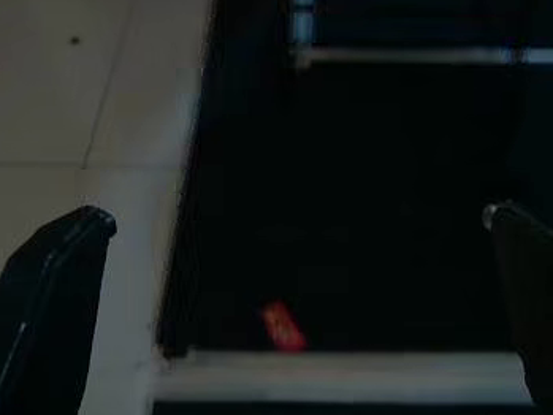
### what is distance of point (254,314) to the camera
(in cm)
94.4 centimetres

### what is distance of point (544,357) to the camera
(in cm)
9.3 centimetres

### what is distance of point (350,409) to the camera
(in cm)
86.8 centimetres

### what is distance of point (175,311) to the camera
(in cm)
95.4 centimetres

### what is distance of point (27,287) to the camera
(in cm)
8.1 centimetres

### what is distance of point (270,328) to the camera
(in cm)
93.0 centimetres

